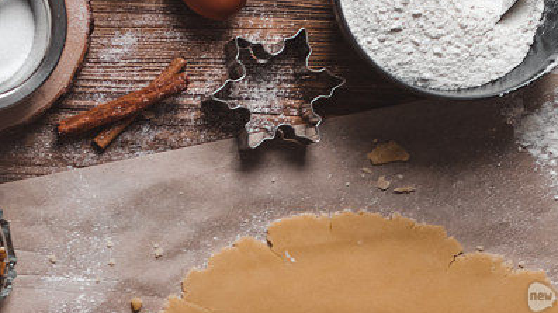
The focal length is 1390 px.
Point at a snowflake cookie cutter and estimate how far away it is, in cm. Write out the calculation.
Position in the image: (271, 91)
Edges: (203, 103), (342, 79)
Apparent size = sqrt((342 - 203)^2 + (103 - 79)^2) = 141 px
Physical size: about 9.0 cm
Distance = focal length * physical size / apparent size = 1390 * 9.0 / 141 = 88.7 cm
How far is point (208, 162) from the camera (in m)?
0.880
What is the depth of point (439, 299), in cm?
88.8
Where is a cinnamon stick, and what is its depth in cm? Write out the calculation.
Position in the image: (128, 103)
Edges: (61, 135), (186, 75)
Apparent size = sqrt((186 - 61)^2 + (135 - 75)^2) = 139 px
Physical size: about 8.7 cm
Distance = focal length * physical size / apparent size = 1390 * 8.7 / 139 = 87.0 cm
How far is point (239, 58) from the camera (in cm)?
87.1
